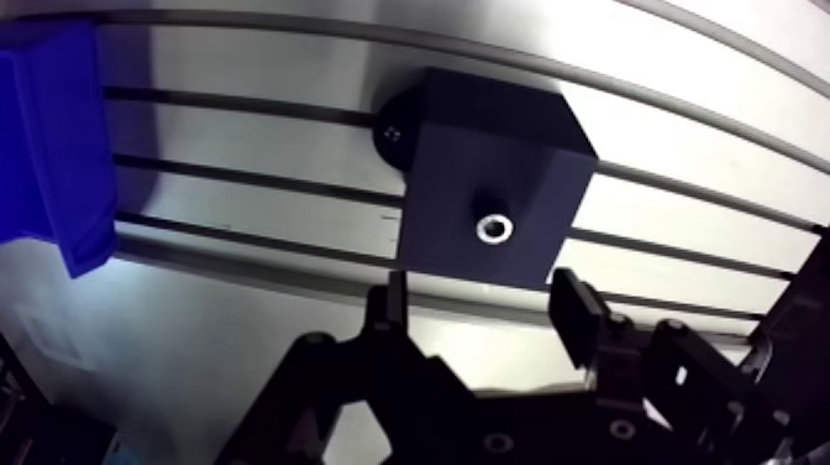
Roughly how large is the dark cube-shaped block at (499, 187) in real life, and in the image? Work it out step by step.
True size ≈ 9.9 cm
Opposite edges: (485, 281), (515, 84)
Apparent size = √((515 - 485)² + (281 - 84)²) = 199 px
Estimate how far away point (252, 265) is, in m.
0.331
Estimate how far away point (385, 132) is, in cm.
24.7
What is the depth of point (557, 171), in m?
0.185
